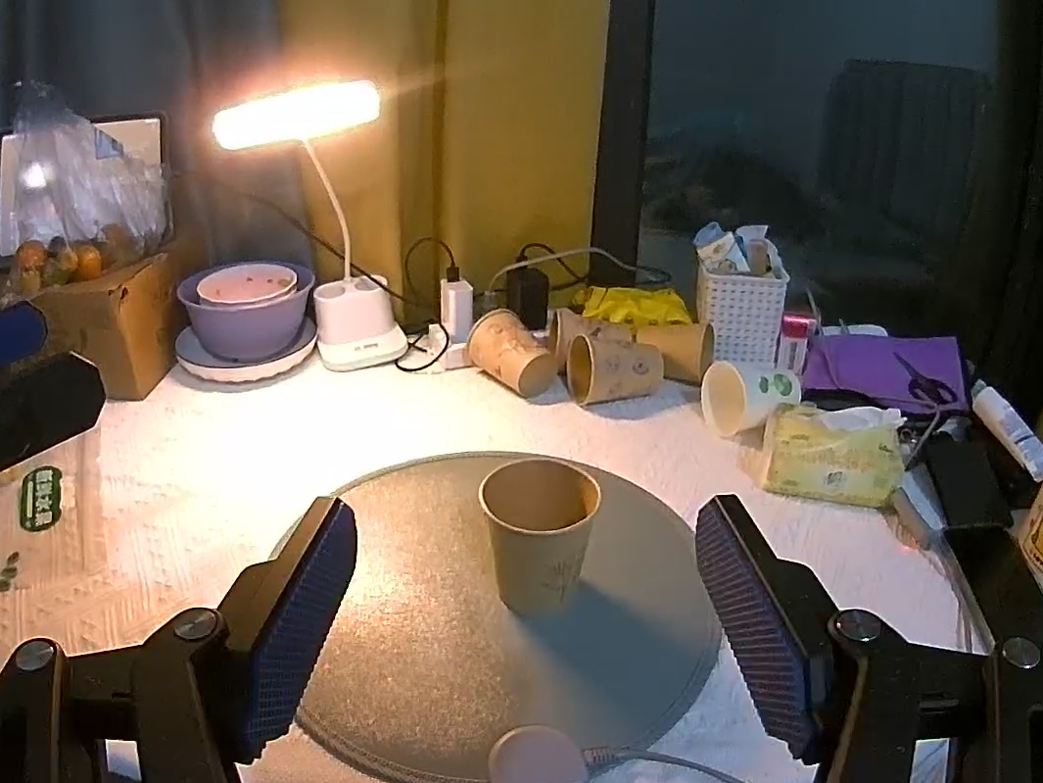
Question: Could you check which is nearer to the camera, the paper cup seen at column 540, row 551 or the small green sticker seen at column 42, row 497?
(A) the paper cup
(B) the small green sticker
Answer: (A)

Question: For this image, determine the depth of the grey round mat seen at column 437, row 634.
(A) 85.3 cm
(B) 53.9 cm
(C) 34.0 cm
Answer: (C)

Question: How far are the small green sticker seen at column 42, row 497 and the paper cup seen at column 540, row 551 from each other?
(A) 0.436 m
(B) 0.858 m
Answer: (A)

